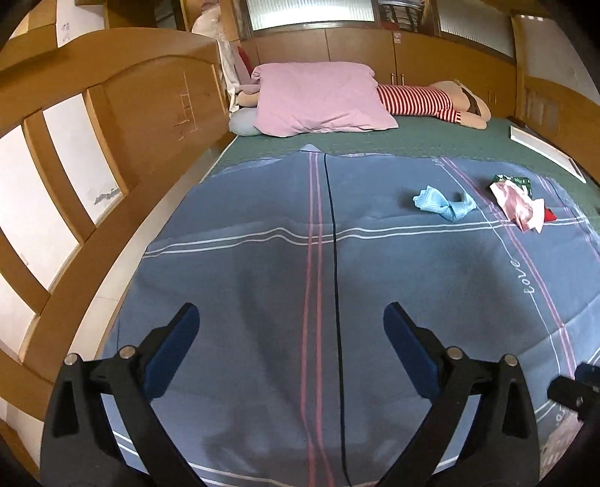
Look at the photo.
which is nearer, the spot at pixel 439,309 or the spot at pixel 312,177 the spot at pixel 439,309
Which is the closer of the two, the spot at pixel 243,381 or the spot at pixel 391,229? the spot at pixel 243,381
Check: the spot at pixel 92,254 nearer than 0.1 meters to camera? no
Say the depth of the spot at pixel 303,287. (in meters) 0.264 meters
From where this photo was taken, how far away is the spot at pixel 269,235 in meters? 0.322 meters
